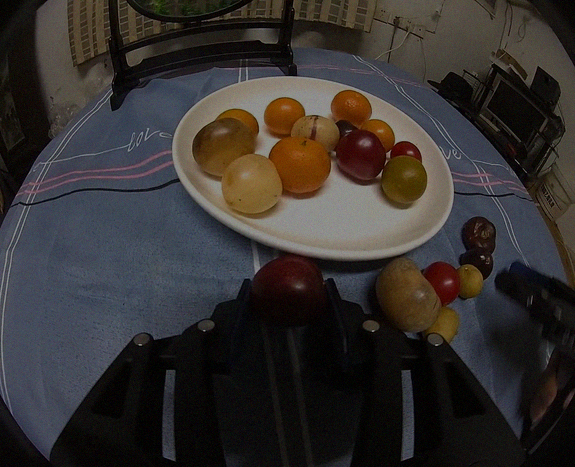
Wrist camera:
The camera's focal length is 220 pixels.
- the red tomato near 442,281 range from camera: 4.4 inches.
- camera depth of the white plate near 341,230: 5.9 inches.
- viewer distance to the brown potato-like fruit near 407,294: 3.7 inches.
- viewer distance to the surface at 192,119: 6.8 inches.
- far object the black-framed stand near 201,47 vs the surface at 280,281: The black-framed stand near 201,47.
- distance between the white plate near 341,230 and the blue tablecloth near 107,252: 6.8 inches.
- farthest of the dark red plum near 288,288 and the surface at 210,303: The surface at 210,303.
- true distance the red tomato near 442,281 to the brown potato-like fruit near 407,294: 1.7 inches.
